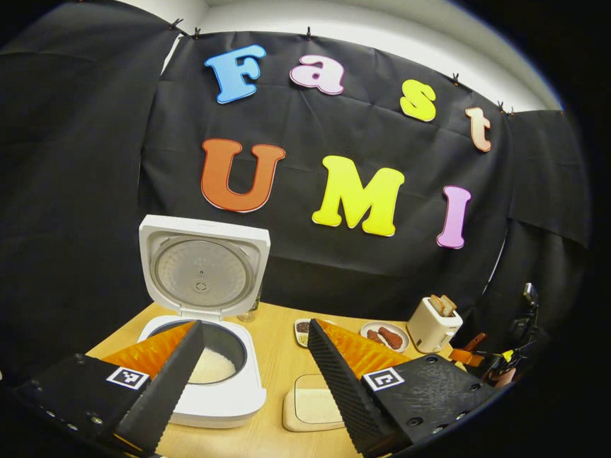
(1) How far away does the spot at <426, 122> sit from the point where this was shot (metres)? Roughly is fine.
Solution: 0.77 m
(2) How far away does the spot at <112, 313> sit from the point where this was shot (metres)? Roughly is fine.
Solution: 0.60 m
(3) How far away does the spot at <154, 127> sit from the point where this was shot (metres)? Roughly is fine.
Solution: 0.67 m
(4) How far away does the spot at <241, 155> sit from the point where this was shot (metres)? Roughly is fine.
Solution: 0.75 m
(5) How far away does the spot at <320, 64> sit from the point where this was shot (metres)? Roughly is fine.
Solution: 0.71 m
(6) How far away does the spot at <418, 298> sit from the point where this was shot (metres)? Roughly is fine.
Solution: 0.85 m
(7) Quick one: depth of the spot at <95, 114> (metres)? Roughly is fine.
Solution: 0.40 m
